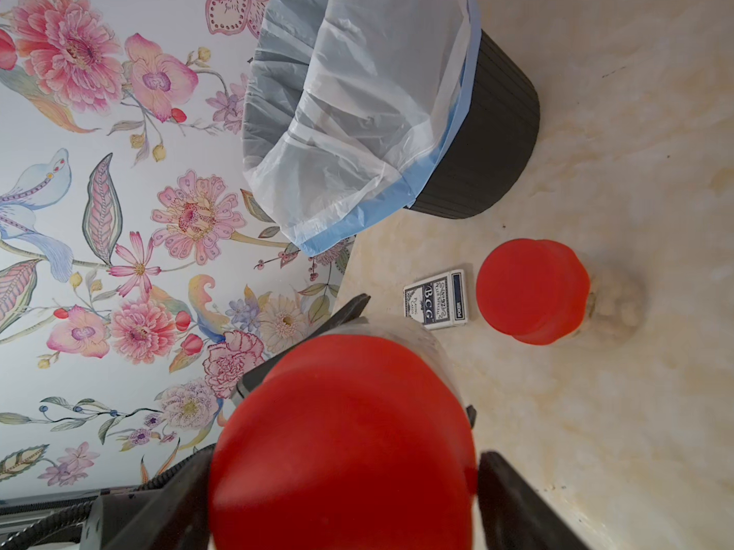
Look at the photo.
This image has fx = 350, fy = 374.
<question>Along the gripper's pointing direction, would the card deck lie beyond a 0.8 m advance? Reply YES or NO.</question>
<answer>NO</answer>
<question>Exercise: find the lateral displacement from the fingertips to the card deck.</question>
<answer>0.116 m to the right</answer>
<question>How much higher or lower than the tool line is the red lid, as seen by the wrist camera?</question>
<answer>0.020 m up</answer>
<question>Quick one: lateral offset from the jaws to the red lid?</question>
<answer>0.002 m to the left</answer>
